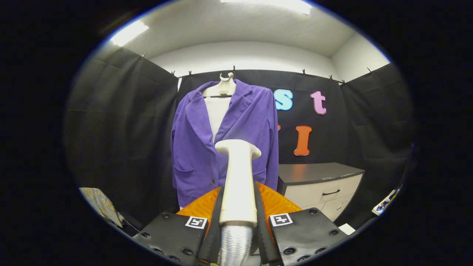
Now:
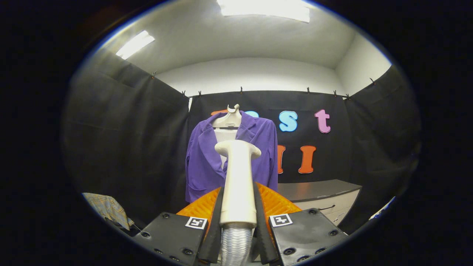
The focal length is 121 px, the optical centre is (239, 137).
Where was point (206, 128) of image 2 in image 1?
[195, 97]
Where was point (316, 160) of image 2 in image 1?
[312, 141]
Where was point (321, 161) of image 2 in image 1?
[317, 143]
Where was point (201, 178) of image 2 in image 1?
[188, 156]
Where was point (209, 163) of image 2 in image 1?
[198, 136]
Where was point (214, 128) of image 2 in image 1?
[204, 97]
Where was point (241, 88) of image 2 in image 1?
[233, 67]
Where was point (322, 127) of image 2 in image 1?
[318, 108]
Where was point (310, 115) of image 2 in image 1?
[305, 95]
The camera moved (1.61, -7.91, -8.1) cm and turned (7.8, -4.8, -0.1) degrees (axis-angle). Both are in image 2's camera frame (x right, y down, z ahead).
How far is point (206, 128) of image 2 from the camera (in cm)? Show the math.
Same point in image 1: (195, 97)
Lens distortion: too large to triangulate
Estimated depth ≈ 58.9 cm
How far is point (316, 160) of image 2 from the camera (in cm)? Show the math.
Same point in image 1: (312, 141)
Lens distortion: too large to triangulate
Estimated depth ≈ 103.2 cm
